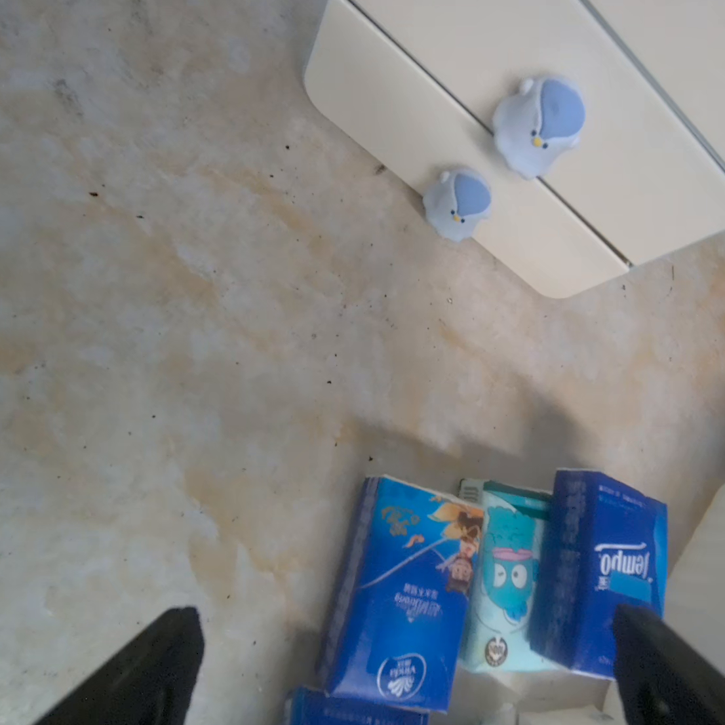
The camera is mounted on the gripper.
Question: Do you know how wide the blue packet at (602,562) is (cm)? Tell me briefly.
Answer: The real-world width of the blue packet at (602,562) is close to 5 cm.

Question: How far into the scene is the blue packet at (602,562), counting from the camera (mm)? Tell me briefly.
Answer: From the viewpoint of this photo, the blue packet at (602,562) is 177 mm away.

